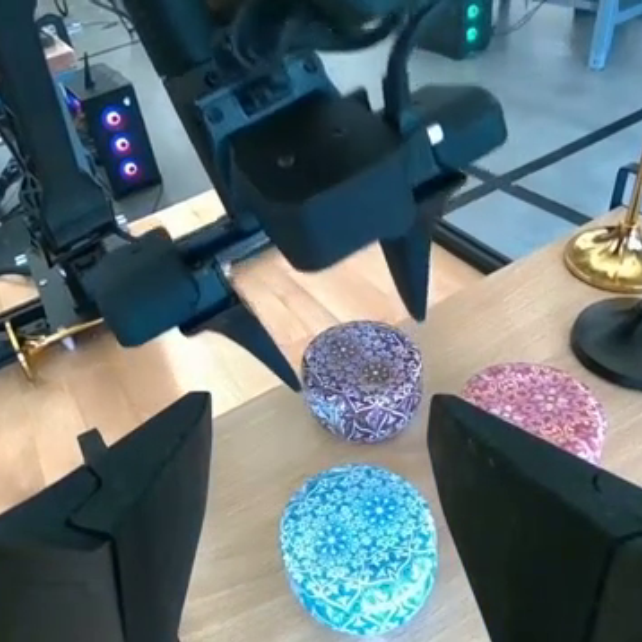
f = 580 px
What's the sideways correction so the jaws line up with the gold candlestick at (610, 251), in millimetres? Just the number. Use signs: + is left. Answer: -203
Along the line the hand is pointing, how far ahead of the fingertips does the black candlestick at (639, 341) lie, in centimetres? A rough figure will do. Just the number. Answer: 19
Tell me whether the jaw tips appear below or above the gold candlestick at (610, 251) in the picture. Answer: below
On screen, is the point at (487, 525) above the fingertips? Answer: no
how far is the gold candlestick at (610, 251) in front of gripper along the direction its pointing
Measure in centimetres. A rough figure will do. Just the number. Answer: 26
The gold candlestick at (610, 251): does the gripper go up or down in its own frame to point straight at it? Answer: down
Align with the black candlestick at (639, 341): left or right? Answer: right
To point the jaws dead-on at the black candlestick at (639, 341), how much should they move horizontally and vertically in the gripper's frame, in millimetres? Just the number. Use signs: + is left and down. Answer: [-182, 62]
